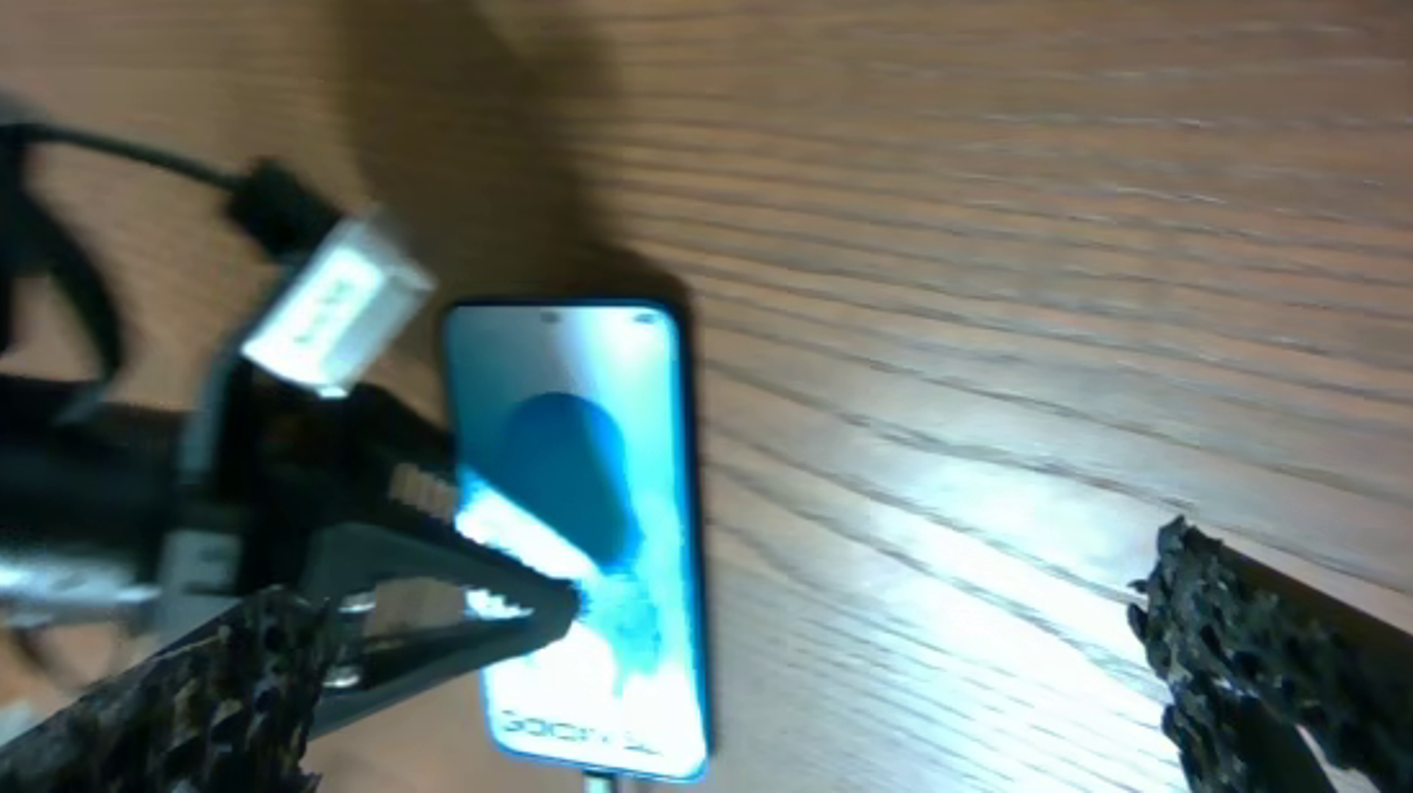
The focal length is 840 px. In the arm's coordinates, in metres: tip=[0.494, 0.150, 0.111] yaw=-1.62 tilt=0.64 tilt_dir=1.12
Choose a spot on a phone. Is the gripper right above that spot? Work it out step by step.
Phone: at (564, 369)
Where the gripper would land: (993, 397)
Gap right in the picture: about -0.116 m
Gap up in the picture: about -0.007 m (as if seen from straight overhead; perspective puts the point's pixel above the landing spot)
Picture right, in the arm's axes = (cos(yaw), sin(yaw)) = (cos(-1.62), sin(-1.62)) = (-0.049, -0.999)
Picture up, in the arm's axes = (-sin(yaw), cos(yaw)) = (0.999, -0.049)
Move = gap right * picture right + gap up * picture up = -0.116 * (-0.049, -0.999) + (-0.007) * (0.999, -0.049) = (-0.001, 0.116) m
New position = tip + move = (0.494, 0.150) + (-0.001, 0.116) = (0.493, 0.266) m
Distance to move = sqrt((-0.001)^2 + 0.116^2) = 0.116 m
Lined up (within 0.02 m)? 0.116 >= 0.02, so no
